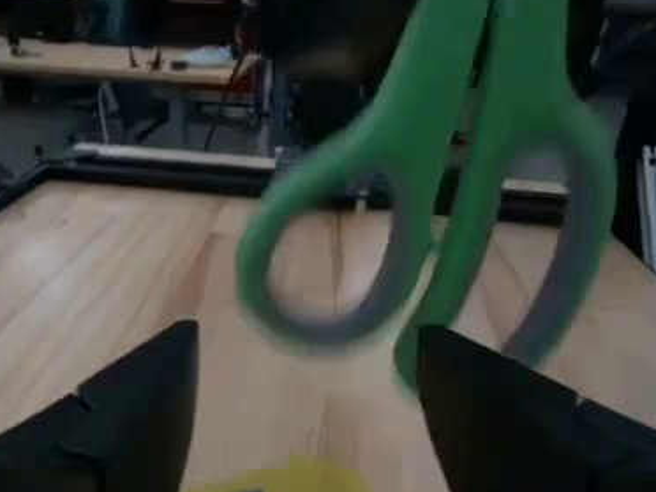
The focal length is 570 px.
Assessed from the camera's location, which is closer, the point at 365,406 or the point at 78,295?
the point at 365,406

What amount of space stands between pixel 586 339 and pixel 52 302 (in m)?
0.445

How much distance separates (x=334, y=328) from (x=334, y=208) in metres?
0.593

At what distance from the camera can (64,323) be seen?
42.8cm

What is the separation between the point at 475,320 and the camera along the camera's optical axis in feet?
1.647

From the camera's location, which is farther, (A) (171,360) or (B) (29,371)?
(B) (29,371)

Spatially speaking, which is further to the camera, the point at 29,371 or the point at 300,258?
the point at 300,258

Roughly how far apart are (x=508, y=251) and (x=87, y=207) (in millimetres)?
484

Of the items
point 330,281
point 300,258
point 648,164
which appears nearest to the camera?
point 330,281

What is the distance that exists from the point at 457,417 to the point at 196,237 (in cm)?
53.8

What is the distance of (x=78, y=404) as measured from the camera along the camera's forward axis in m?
0.068

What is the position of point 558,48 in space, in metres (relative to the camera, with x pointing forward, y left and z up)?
(0.109, -0.041, 0.036)

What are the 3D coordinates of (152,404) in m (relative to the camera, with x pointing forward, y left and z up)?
(0.071, 0.023, -0.020)

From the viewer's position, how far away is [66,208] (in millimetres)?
639

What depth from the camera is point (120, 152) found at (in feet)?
2.655

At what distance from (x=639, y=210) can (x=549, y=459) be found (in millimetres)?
707

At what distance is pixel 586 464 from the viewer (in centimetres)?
6.4

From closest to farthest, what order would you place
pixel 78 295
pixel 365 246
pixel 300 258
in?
pixel 78 295, pixel 300 258, pixel 365 246

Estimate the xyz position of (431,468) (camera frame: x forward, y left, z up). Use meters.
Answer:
(0.339, -0.059, -0.130)

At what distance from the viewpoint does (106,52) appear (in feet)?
7.916

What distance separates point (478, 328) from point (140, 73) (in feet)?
6.116

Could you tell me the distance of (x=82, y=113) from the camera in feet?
11.833

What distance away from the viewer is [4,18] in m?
3.319
